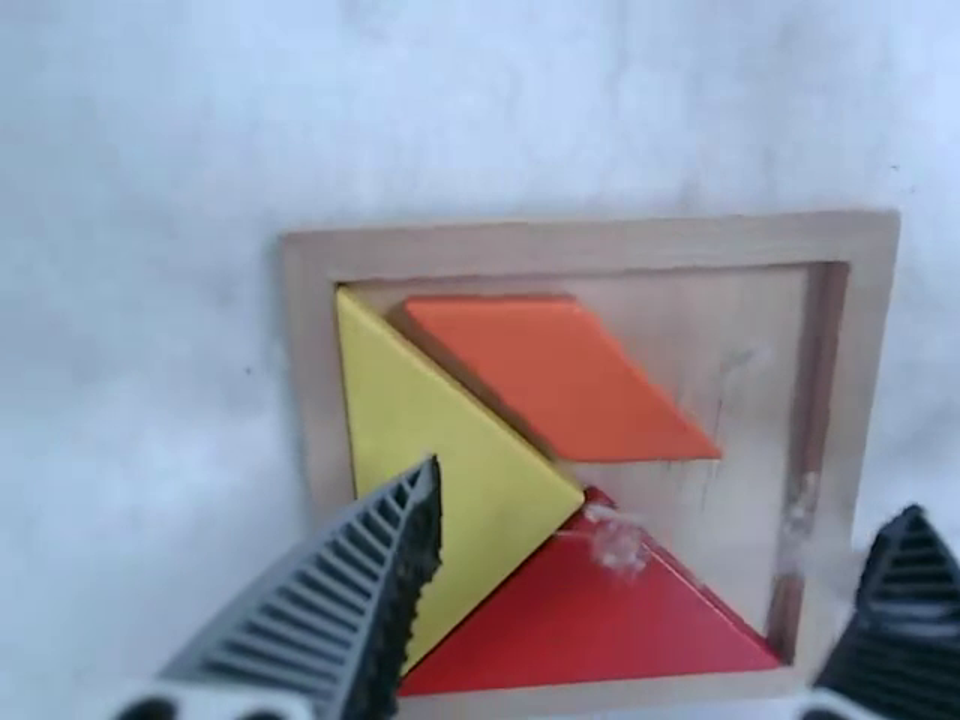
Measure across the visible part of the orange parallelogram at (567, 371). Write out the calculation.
True span ≈ 2.8 cm
Opposite edges: (520, 428), (604, 328)
Apparent span = √((604 - 520)² + (428 - 328)²) = 131 px
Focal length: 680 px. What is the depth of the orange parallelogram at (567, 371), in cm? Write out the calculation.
Distance from the camera = focal length × true span / apparent span = 680 × 2.8 / 131 = 14.5 cm
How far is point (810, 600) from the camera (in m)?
0.167
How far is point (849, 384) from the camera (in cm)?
15.0
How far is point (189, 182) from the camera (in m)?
0.130
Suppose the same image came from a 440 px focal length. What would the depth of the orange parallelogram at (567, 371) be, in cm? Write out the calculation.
Distance from the camera = focal length × true span / apparent span = 440 × 2.8 / 131 = 9.4 cm
